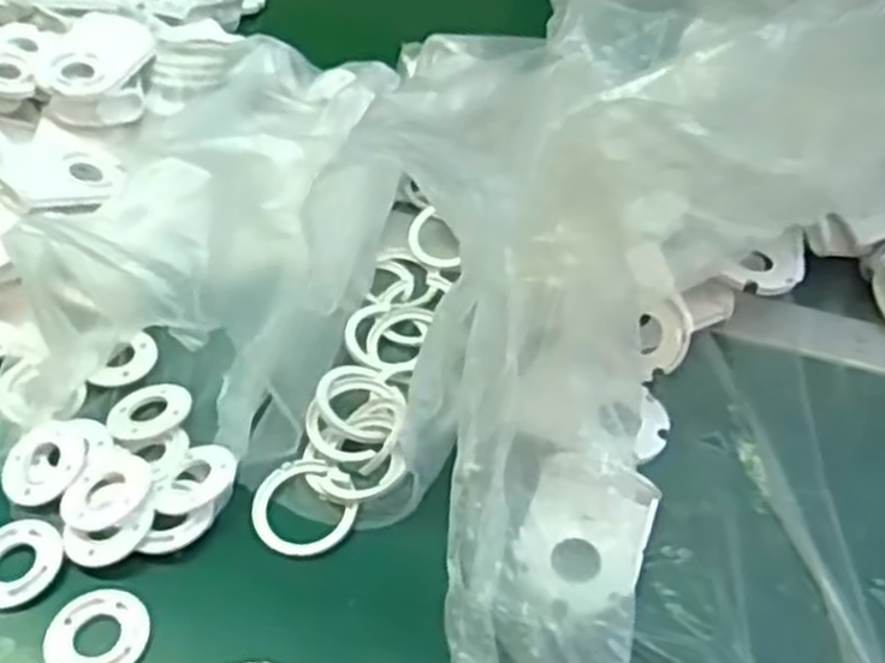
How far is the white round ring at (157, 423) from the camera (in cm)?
50.4
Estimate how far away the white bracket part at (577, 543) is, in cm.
44.2
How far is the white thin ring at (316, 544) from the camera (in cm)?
46.5
